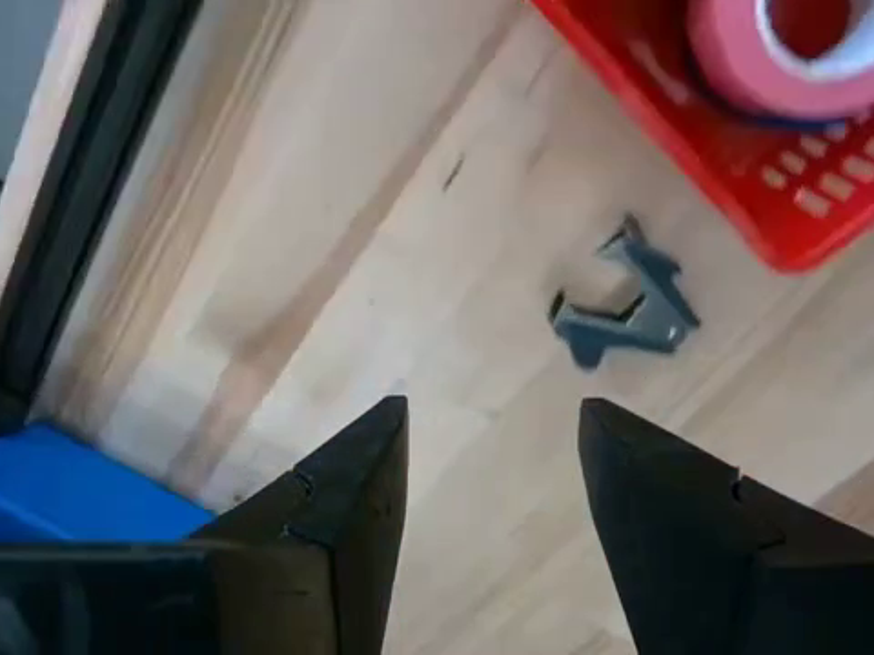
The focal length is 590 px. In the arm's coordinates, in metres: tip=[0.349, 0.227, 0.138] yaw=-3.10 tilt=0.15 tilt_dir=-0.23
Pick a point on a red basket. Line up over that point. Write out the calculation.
Red basket: pixel (802, 164)
Spot straight below the gripper: (516, 281)
Offset right in the picture ≈ 0.078 m
Offset up in the picture ≈ 0.047 m
Picture right, in the arm's axes = (cos(yaw), sin(yaw)) = (cos(-3.10), sin(-3.10)) = (-0.999, -0.042)
Picture up, in the arm's axes = (-sin(yaw), cos(yaw)) = (0.042, -0.999)
Move = offset right · picture right + offset up · picture up = 0.078 · (-0.999, -0.042) + 0.047 · (0.042, -0.999) = (-0.076, -0.050) m
New position = tip + move = (0.349, 0.227) + (-0.076, -0.050) = (0.273, 0.177) m
Length of the move = √((-0.076)² + (-0.050)²) = 0.091 m
Lined up already (within 0.02 m)? 0.091 ≥ 0.02, so no
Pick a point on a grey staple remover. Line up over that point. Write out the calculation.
Grey staple remover: pixel (629, 313)
Spot straight below the gripper: (516, 281)
Offset right in the picture ≈ 0.044 m
Offset up in the picture ≈ -0.011 m
Picture right, in the arm's axes = (cos(yaw), sin(yaw)) = (cos(-3.10), sin(-3.10)) = (-0.999, -0.042)
Picture up, in the arm's axes = (-sin(yaw), cos(yaw)) = (0.042, -0.999)
Move = offset right · picture right + offset up · picture up = 0.044 · (-0.999, -0.042) + (-0.011) · (0.042, -0.999) = (-0.044, 0.009) m
New position = tip + move = (0.349, 0.227) + (-0.044, 0.009) = (0.305, 0.236) m
Length of the move = √((-0.044)² + 0.009²) = 0.045 m
Lined up already (within 0.02 m)? 0.045 ≥ 0.02, so no
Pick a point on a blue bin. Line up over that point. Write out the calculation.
Blue bin: pixel (28, 492)
Spot straight below the gripper: (516, 281)
Offset right in the picture ≈ -0.218 m
Offset up in the picture ≈ -0.097 m
Picture right, in the arm's axes = (cos(yaw), sin(yaw)) = (cos(-3.10), sin(-3.10)) = (-0.999, -0.042)
Picture up, in the arm's axes = (-sin(yaw), cos(yaw)) = (0.042, -0.999)
Move = offset right · picture right + offset up · picture up = -0.218 · (-0.999, -0.042) + (-0.097) · (0.042, -0.999) = (0.214, 0.106) m
New position = tip + move = (0.349, 0.227) + (0.214, 0.106) = (0.563, 0.333) m
Length of the move = √(0.214² + 0.106²) = 0.239 m
Lined up already (within 0.02 m)? 0.239 ≥ 0.02, so no
